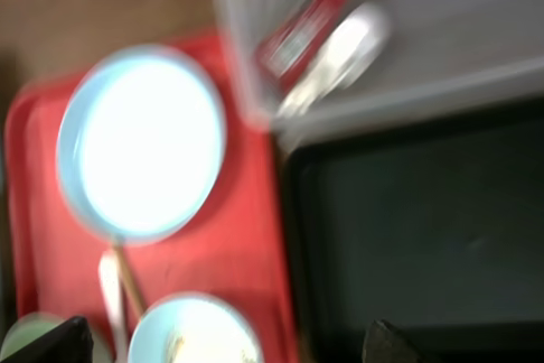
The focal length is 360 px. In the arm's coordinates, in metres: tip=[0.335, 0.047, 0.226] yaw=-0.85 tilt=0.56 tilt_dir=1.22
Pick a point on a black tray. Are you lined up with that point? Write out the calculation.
Black tray: at (435, 207)
Going straight down, the gripper lands at: (304, 257)
Offset right in the picture ≈ 0.101 m
Offset up in the picture ≈ 0.041 m
Picture right, in the arm's axes = (cos(yaw), sin(yaw)) = (cos(-0.85), sin(-0.85)) = (0.660, -0.751)
Picture up, in the arm's axes = (-sin(yaw), cos(yaw)) = (0.751, 0.660)
Move = offset right × picture right + offset up × picture up = 0.101 × (0.660, -0.751) + 0.041 × (0.751, 0.660) = (0.097, -0.049) m
Target = tip + move = (0.335, 0.047) + (0.097, -0.049) = (0.432, -0.002) m
Length of the move = √(0.097² + (-0.049)²) = 0.109 m
Lined up (within 0.02 m)? 0.109 ≥ 0.02, so no
